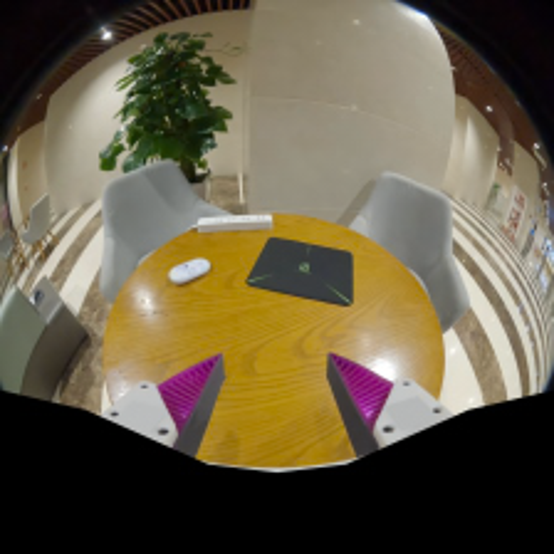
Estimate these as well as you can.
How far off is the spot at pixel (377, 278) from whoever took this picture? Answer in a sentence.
It's roughly 52.8 centimeters from the lens.
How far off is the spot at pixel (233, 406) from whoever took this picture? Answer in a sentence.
It's roughly 29.7 centimeters from the lens.
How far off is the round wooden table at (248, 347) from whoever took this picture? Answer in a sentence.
It's roughly 37.9 centimeters from the lens.
